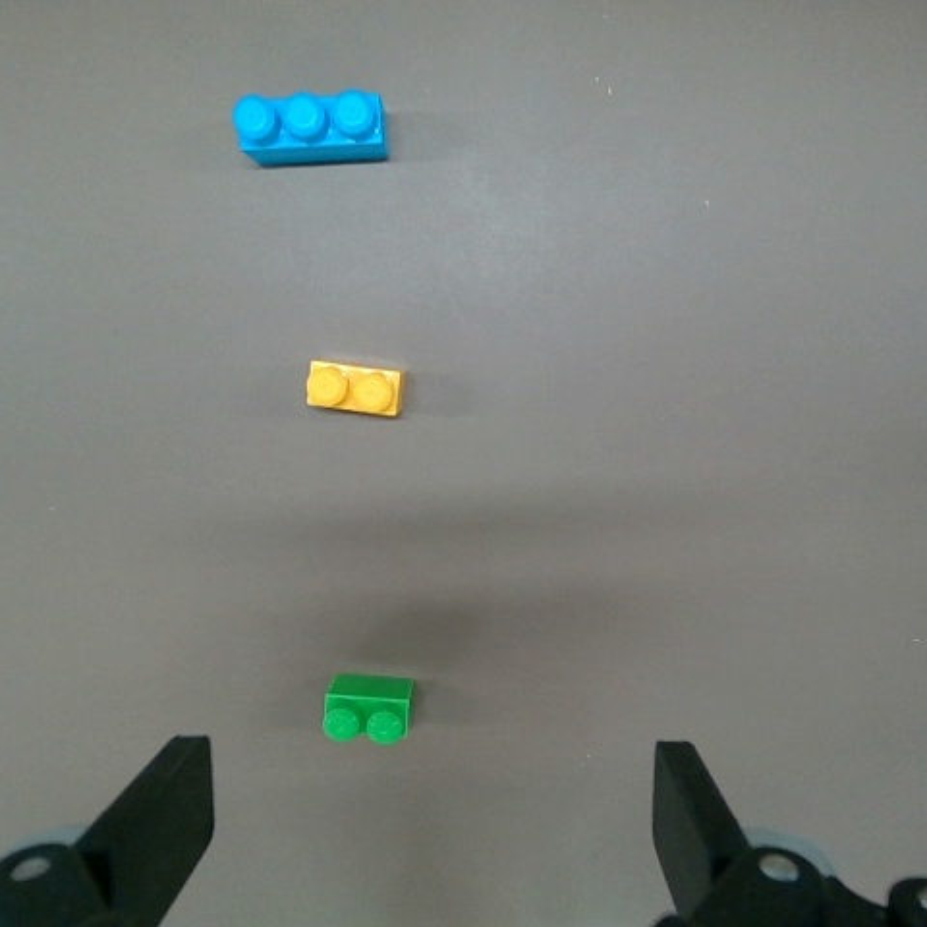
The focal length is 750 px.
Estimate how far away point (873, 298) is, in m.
0.545
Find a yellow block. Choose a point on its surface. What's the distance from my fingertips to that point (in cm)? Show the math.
Where the fingertips would meet: pixel (437, 754), depth ≈ 16.4 cm
Yellow block: pixel (348, 387), depth ≈ 52.2 cm
Forward = object depth - fingertip depth = 52.2 - 16.4 = 35.8 cm
Right of the fingertips ≈ -8.4 cm
Down from the fingertips ≈ -12.1 cm
Total distance = √(forward² + right² + down²) = √(35.8² + (-8.4)² + (-12.1)²) = 38.7 cm
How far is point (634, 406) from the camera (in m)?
0.558
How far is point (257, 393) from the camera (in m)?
0.554
